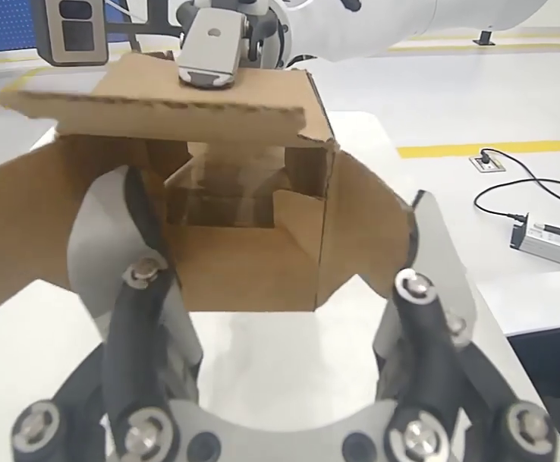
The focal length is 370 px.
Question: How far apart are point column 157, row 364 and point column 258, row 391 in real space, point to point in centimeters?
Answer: ~24.4 cm.

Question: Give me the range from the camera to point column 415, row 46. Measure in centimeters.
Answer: ~293.4 cm.

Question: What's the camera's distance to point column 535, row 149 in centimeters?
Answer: ~167.8 cm.

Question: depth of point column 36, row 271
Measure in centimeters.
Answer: ~10.5 cm.

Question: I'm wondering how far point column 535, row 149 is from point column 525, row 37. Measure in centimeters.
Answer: ~212.7 cm.

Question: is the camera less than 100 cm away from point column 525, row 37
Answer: No.

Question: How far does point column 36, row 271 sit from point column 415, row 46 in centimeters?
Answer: ~347.2 cm.

